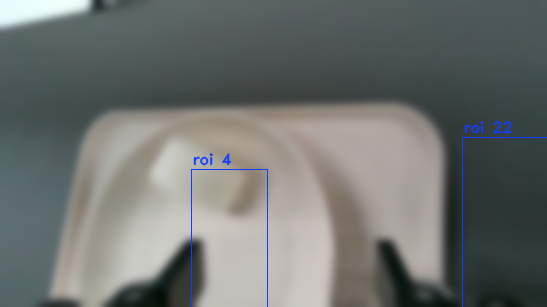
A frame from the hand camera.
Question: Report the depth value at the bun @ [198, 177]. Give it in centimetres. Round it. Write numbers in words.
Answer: twenty-eight centimetres

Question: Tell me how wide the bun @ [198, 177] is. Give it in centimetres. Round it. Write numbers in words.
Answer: four centimetres

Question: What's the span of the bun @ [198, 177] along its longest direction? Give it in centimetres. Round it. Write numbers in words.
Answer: seven centimetres

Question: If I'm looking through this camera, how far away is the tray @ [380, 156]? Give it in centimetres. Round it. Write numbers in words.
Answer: twenty-four centimetres

